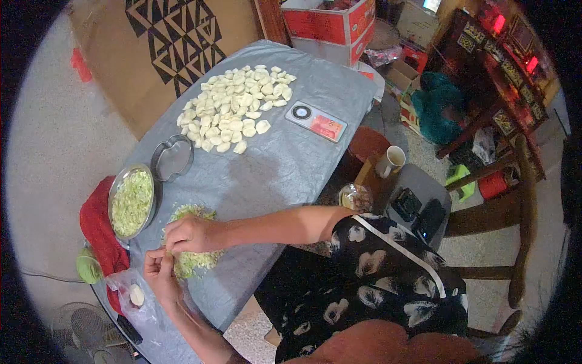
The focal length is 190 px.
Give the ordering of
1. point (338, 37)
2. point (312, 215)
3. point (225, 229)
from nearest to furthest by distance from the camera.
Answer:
point (225, 229) → point (312, 215) → point (338, 37)

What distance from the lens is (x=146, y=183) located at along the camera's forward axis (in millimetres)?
395

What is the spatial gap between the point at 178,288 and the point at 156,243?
15.8cm

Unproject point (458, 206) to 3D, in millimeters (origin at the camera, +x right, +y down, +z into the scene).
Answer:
(1479, 228, 1141)

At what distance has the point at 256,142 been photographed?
469mm

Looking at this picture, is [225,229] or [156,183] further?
[156,183]

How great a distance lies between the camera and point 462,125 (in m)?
1.208

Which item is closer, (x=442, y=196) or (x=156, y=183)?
(x=156, y=183)

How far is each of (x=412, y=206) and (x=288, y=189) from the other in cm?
36.9

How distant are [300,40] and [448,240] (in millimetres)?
1816

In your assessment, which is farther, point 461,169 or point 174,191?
point 461,169

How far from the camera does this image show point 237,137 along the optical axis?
0.468m

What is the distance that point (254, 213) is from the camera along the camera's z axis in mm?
405

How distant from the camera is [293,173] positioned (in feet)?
1.451

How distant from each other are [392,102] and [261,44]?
127.6cm

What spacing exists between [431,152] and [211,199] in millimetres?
1699

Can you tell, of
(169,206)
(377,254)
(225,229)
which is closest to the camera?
(377,254)

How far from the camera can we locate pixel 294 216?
0.351 meters

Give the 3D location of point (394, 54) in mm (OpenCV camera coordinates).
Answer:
(724, -889, 934)

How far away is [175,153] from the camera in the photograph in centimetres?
46.8

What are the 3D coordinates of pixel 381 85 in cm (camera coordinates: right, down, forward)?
(48.7, -51.5, 82.6)

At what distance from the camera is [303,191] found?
1.402ft

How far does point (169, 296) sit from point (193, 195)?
248mm
